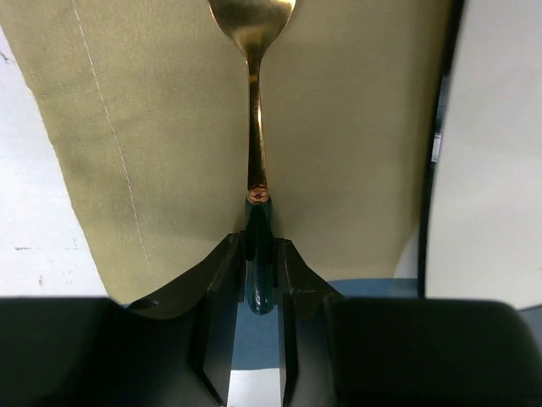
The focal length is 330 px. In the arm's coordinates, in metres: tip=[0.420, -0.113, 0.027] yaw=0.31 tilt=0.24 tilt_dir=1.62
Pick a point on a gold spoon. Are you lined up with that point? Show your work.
Gold spoon: pixel (252, 23)
Going straight down, the gripper lands at: (257, 243)
Error right in the picture ≈ 0.001 m
Error up in the picture ≈ 0.089 m
Picture right, in the arm's axes = (cos(yaw), sin(yaw)) = (cos(0.31), sin(0.31)) = (0.952, 0.305)
Picture up, in the arm's axes = (-sin(yaw), cos(yaw)) = (-0.305, 0.952)
Move = error right · picture right + error up · picture up = 0.001 · (0.952, 0.305) + 0.089 · (-0.305, 0.952) = (-0.026, 0.085) m
Goal = tip + move = (0.420, -0.113) + (-0.026, 0.085) = (0.394, -0.028) m
Distance to move = √((-0.026)² + 0.085²) = 0.089 m
Lined up (within 0.02 m)? 0.089 ≥ 0.02, so no
